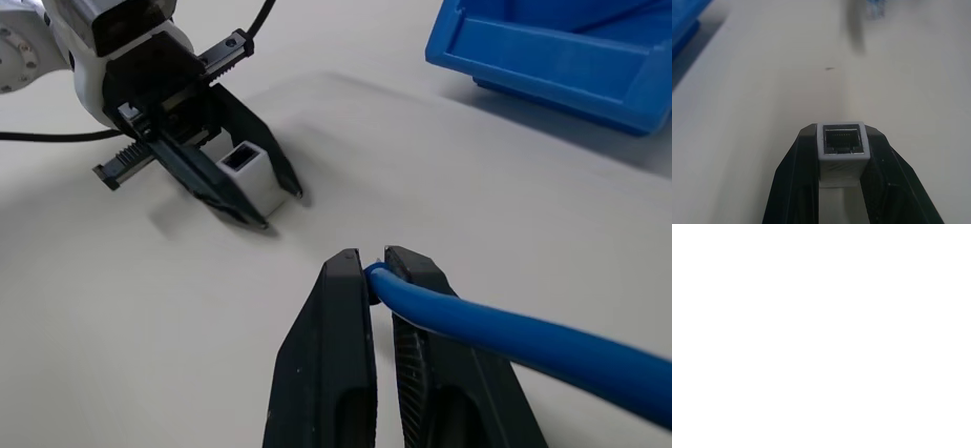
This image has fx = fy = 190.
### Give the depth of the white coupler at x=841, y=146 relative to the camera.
Approx. 7.7 centimeters.

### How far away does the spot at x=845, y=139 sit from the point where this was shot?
Approx. 7.7 centimeters.

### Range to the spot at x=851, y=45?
Approx. 16.5 centimeters.

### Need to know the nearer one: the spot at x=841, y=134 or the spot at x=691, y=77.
The spot at x=841, y=134.

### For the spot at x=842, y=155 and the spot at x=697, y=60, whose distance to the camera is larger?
The spot at x=697, y=60.

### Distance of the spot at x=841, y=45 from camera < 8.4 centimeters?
Nope.

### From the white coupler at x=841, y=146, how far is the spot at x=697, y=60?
Approx. 16.2 centimeters.

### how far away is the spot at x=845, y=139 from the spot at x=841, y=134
Approx. 0.3 centimeters.

